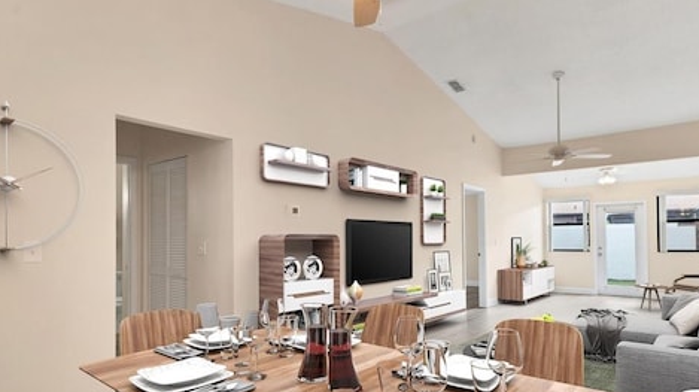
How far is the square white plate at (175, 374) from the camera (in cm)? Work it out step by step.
Edges: (144, 381), (221, 364)
Real span ≈ 26.4 cm
Apparent span = √((221 - 144)² + (381 - 364)²) = 79 px
Focal length ≈ 440 px
Depth = focal length · real span / apparent span = 440 · 26.4 / 79 = 147.0 cm
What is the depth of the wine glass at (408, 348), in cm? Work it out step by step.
Edges: (410, 313), (405, 375)
Real span ≈ 19.1 cm
Apparent span = √((410 - 405)² + (375 - 313)²) = 62 px
Depth = focal length · real span / apparent span = 440 · 19.1 / 62 = 135.5 cm
